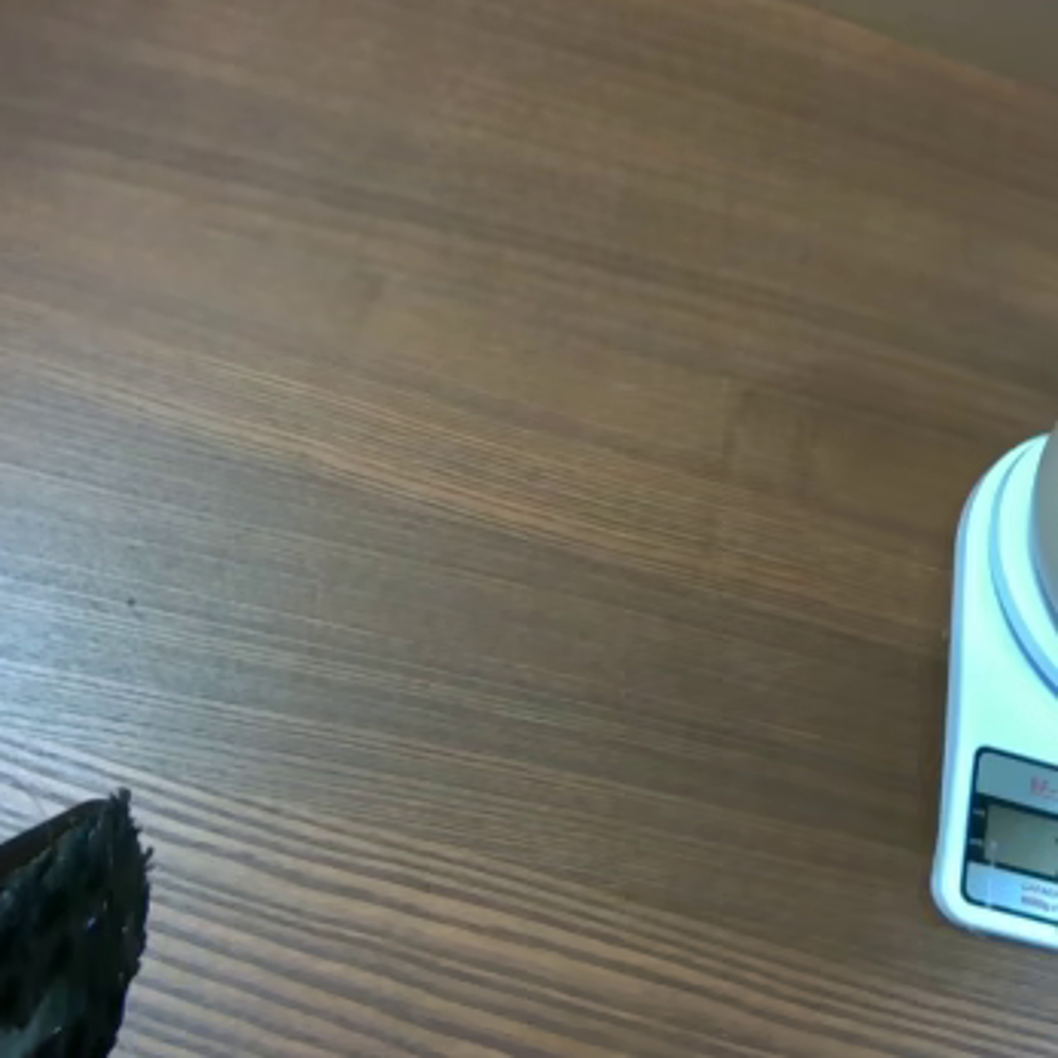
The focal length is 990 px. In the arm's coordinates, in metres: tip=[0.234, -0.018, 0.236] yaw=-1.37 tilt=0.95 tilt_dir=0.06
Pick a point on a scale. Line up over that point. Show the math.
Scale: at (1047, 757)
Spot straight below the gripper: (472, 976)
Offset right in the image ≈ 0.204 m
Offset up in the image ≈ 0.074 m
Image right, in the arm's axes = (cos(yaw), sin(yaw)) = (cos(-1.37), sin(-1.37)) = (0.199, -0.980)
Image up, in the arm's axes = (-sin(yaw), cos(yaw)) = (0.980, 0.199)
Move = offset right × image right + offset up × image up = 0.204 × (0.199, -0.980) + 0.074 × (0.980, 0.199) = (0.113, -0.185) m
New position = tip + move = (0.234, -0.018) + (0.113, -0.185) = (0.347, -0.203) m
Length of the move = √(0.113² + (-0.185)²) = 0.217 m
Already lined up (within 0.02 m)? 0.217 ≥ 0.02, so no
